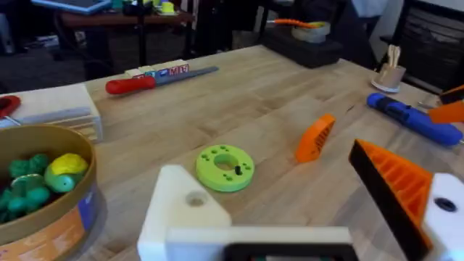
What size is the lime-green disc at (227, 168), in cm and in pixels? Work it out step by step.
True size ≈ 8.5 cm
Edges: (196, 163), (253, 173)
Size in the image = sqrt((253 - 196)^2 + (173 - 163)^2) = 58 px
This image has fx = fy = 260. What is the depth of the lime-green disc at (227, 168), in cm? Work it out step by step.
Depth = focal length * true size / size in the image = 260 * 8.5 / 58 = 38.1 cm
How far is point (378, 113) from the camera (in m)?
0.647
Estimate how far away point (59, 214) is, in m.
0.225
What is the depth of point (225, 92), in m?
0.624
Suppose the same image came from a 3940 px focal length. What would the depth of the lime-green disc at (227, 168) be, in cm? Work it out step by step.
Depth = focal length * true size / size in the image = 3940 * 8.5 / 58 = 577.4 cm
